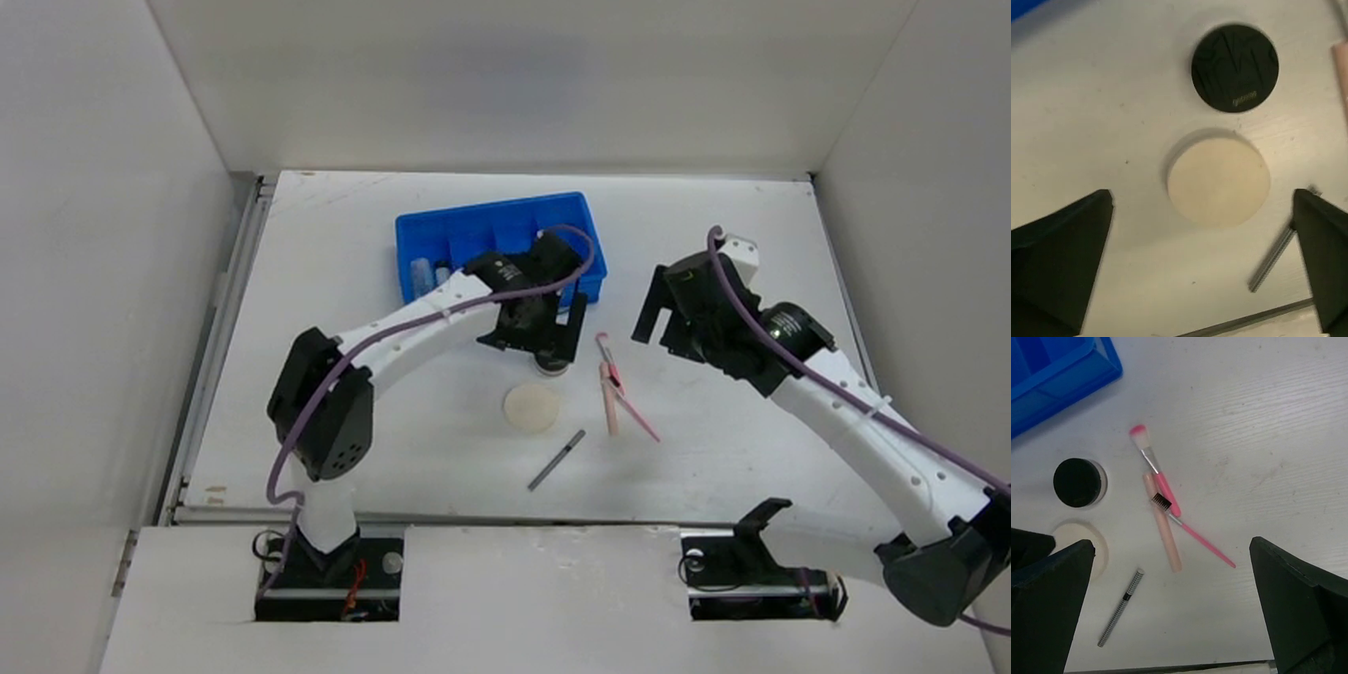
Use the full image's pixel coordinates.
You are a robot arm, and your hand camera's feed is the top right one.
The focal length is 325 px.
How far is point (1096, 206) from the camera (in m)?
0.132
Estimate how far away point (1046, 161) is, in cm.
26.4
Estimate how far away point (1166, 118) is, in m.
0.261
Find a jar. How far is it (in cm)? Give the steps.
Position in the image: (1235, 67)
Edges: (1235, 23), (1235, 112)
Apparent size = 112 - 23 = 89 px
Physical size ≈ 6.0 cm
Distance from the camera = focal length * physical size / apparent size = 325 * 6.0 / 89 = 21.9 cm
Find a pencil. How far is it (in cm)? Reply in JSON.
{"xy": [1277, 250], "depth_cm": 32.2}
